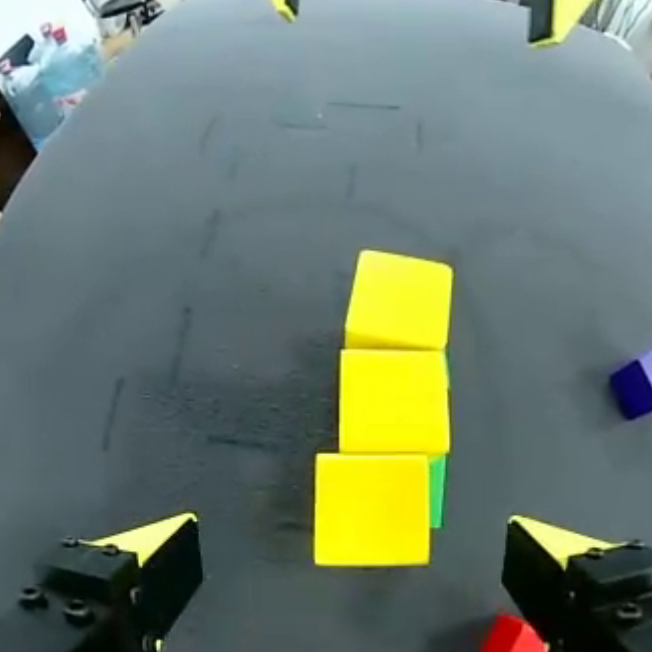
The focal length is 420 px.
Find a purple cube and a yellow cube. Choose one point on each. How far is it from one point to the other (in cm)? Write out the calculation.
Purple cube: pixel (644, 384), depth ≈ 18.8 cm
Yellow cube: pixel (368, 498), depth ≈ 10.8 cm
Gap across the image ≈ 15.6 cm
Depth gap = 18.8 - 10.8 = 8.0 cm
Total distance = sqrt(gap across the image^2 + depth gap^2) = sqrt(15.6^2 + 8.0^2) = 17.5 cm
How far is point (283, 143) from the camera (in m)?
0.27
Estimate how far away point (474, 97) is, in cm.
30.5
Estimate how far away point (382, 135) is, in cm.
27.9
